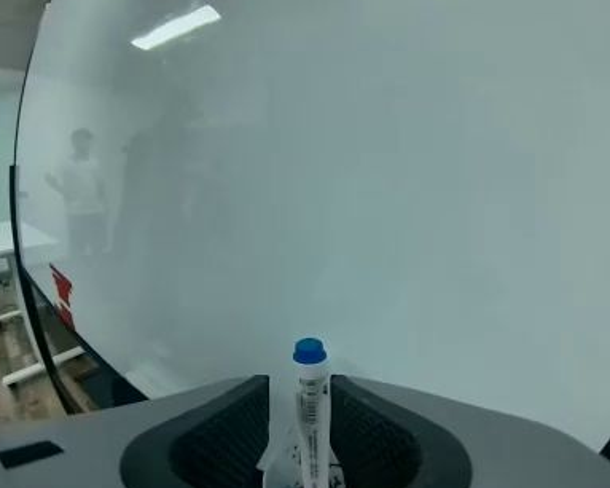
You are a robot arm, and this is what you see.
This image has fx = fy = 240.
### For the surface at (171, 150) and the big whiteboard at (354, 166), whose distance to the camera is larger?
The surface at (171, 150).

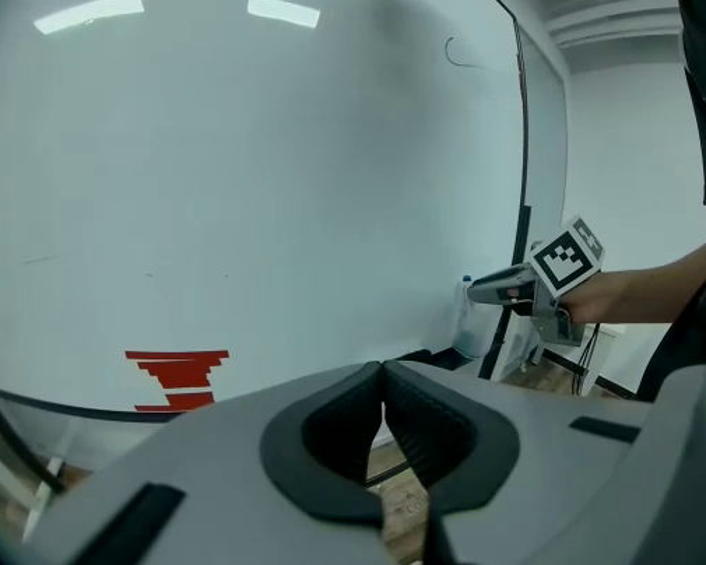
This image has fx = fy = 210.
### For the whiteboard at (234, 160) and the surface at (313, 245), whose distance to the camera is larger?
The surface at (313, 245).

